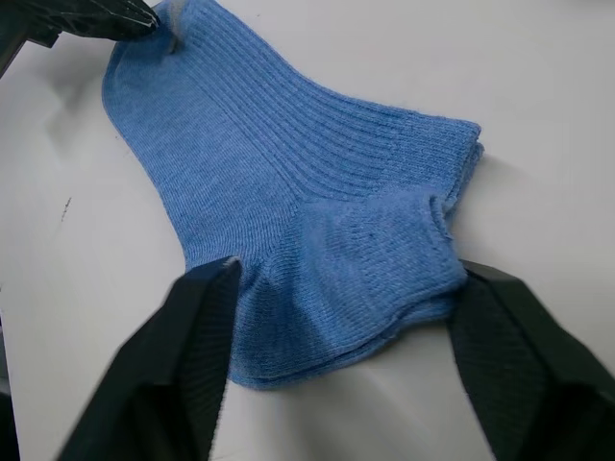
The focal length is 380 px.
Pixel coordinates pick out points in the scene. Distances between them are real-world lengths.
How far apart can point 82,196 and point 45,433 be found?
0.331 ft

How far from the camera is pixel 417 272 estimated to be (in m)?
0.086

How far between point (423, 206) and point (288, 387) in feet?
0.197

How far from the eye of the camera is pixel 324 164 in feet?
0.418

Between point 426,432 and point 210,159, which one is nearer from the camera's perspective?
point 426,432

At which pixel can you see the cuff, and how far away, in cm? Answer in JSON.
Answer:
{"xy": [384, 250], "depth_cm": 9.3}

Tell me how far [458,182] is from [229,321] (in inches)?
2.77

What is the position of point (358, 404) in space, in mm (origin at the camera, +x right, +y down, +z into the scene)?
(13, 45, 96)

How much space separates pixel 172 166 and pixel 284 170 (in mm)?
56

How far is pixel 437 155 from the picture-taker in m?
0.107

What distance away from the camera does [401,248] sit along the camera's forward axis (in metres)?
0.090

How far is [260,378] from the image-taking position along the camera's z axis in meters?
0.105

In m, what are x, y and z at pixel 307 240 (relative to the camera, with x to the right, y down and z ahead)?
(0.000, 0.003, 0.114)

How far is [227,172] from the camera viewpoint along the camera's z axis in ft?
0.481

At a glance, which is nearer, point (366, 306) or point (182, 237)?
point (366, 306)

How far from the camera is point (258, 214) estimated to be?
0.130 metres

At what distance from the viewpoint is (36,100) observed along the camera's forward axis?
23.9cm
